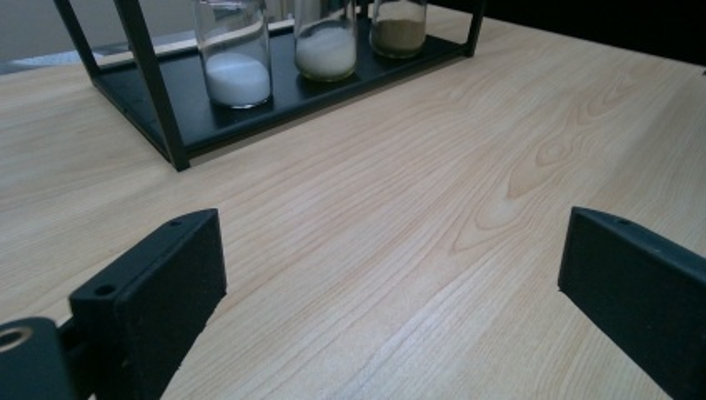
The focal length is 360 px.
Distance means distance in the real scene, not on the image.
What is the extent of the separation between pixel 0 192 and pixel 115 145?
8.1 centimetres

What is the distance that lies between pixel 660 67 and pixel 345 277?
0.584 metres

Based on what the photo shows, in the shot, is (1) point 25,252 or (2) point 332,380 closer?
(2) point 332,380

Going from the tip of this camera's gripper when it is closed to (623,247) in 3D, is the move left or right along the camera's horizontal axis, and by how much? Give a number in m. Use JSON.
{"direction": "right", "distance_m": 0.047}

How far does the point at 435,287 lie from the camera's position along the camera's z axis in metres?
0.205

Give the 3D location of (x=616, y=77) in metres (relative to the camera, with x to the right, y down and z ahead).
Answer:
(0.347, -0.162, 0.472)

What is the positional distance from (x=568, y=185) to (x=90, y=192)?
0.358 m

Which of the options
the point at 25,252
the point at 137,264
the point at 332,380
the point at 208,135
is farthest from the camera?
the point at 208,135

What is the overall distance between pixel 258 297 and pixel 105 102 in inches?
11.87

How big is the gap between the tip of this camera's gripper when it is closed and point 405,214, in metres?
0.138

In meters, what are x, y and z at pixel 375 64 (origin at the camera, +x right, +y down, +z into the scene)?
(0.027, -0.166, 0.438)

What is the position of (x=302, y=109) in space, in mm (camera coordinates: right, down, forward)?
(-49, -87, 346)

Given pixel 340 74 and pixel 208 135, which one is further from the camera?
pixel 340 74

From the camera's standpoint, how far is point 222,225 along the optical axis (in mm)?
236

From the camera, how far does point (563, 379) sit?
16.9 centimetres

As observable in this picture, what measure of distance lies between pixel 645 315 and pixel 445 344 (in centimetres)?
11.9

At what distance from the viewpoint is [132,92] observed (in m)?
0.358

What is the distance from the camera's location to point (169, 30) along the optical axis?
1.378 m

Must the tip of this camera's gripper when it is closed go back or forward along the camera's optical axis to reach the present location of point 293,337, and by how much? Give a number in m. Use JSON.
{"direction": "forward", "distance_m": 0.066}

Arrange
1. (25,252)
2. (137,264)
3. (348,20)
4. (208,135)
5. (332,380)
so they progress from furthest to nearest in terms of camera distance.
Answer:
1. (348,20)
2. (208,135)
3. (25,252)
4. (332,380)
5. (137,264)

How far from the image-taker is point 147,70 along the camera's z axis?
0.227 meters

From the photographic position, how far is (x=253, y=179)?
27.1 cm

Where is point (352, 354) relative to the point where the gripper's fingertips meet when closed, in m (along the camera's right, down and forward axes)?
(-0.010, 0.067, 0.061)

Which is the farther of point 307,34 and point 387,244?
point 307,34

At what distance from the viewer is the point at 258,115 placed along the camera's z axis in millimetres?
328

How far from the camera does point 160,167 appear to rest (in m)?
0.283

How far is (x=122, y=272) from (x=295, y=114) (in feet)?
0.970
